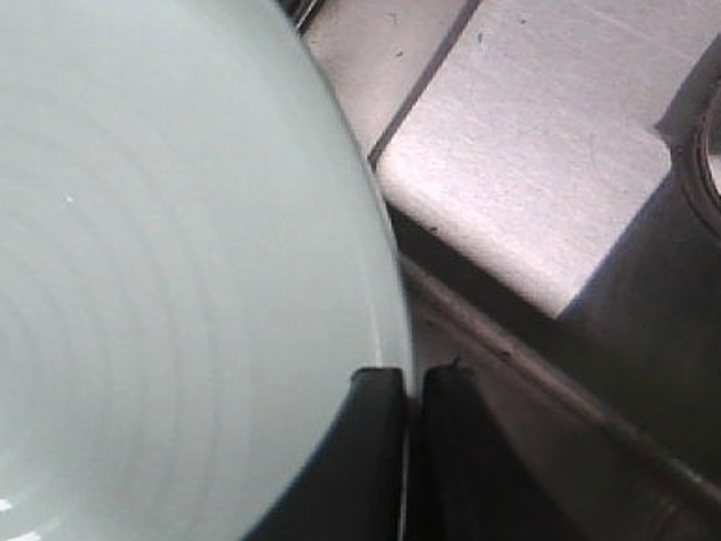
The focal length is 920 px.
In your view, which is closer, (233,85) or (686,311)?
(233,85)

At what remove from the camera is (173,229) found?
158mm

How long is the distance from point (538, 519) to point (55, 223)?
0.112 m

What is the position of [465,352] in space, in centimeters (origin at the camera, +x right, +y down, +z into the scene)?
(5.4, 4.2, 47.3)

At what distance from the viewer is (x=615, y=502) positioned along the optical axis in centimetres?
43.7

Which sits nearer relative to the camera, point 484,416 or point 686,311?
point 484,416

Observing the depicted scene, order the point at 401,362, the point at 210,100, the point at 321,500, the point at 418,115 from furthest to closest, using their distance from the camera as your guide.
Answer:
the point at 418,115 > the point at 210,100 > the point at 401,362 > the point at 321,500

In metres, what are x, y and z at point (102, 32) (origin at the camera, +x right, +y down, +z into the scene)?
(-0.045, -0.041, 0.161)

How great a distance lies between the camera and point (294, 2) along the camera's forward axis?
50.8 cm

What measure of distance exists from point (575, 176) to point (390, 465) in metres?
0.391

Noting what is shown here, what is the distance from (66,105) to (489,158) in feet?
1.114

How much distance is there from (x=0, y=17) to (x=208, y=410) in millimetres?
79

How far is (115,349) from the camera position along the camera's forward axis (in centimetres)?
16.3

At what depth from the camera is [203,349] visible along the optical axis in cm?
15.6

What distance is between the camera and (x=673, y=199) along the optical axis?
0.442 m

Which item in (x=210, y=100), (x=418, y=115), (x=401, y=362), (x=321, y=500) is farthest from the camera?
(x=418, y=115)

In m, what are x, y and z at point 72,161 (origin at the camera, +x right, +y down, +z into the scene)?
(-0.050, -0.019, 0.164)

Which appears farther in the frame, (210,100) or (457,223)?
(457,223)

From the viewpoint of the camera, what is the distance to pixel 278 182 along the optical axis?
0.494ft

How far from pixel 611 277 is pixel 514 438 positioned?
0.092 meters

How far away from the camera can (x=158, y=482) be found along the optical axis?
6.25 inches

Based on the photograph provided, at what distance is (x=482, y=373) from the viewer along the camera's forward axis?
466mm
